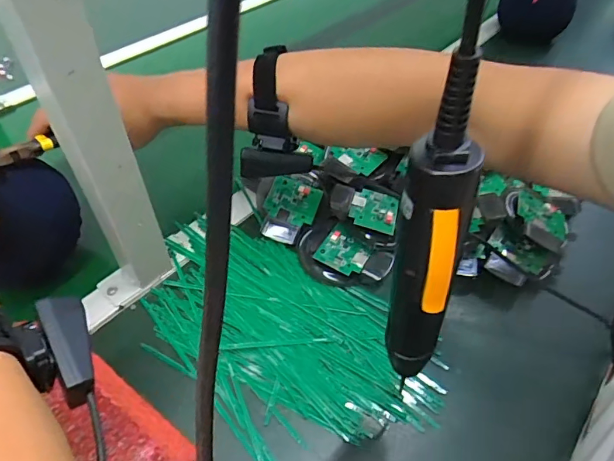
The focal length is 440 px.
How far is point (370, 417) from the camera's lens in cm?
38.4

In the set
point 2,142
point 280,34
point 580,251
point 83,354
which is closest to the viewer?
point 83,354

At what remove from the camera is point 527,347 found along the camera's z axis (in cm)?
44.4

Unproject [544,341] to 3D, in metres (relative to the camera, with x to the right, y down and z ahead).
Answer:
(0.243, 0.113, 0.449)

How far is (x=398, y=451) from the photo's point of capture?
0.37 metres

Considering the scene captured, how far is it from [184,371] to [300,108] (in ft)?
0.86

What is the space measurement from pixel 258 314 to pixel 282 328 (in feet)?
0.10

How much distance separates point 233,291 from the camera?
0.47m

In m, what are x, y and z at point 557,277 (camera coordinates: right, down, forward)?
(0.273, 0.051, 0.479)

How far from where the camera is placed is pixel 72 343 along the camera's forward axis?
0.28m

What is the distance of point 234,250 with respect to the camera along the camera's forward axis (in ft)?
1.65

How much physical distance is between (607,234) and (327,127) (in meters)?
0.35

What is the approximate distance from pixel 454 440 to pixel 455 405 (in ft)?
0.10

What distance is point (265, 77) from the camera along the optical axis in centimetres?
39.2

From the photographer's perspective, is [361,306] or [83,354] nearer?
[83,354]

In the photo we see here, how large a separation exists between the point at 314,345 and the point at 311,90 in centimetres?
23.4

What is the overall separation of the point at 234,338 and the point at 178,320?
0.06 m

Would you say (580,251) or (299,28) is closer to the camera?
(580,251)

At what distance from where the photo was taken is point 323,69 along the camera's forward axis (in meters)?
0.37

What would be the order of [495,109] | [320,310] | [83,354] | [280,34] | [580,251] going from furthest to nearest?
[280,34], [580,251], [320,310], [495,109], [83,354]

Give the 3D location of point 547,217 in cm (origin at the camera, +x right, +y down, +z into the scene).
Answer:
(27.3, -1.5, 49.9)

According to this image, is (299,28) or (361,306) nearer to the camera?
(361,306)

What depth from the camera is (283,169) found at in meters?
0.43
